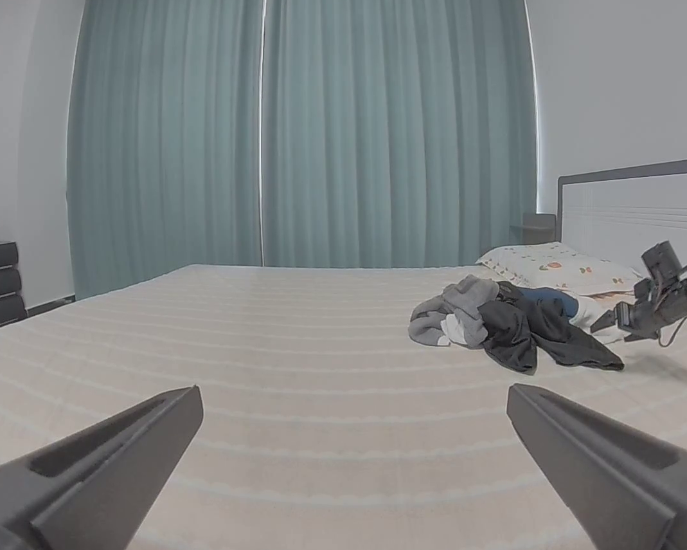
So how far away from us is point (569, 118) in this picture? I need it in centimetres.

135.8

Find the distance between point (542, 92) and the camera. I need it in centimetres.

158.3

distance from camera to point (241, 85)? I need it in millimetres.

1813

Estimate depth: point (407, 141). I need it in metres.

1.813

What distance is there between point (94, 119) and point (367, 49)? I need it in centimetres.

202.5

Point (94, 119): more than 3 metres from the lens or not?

No

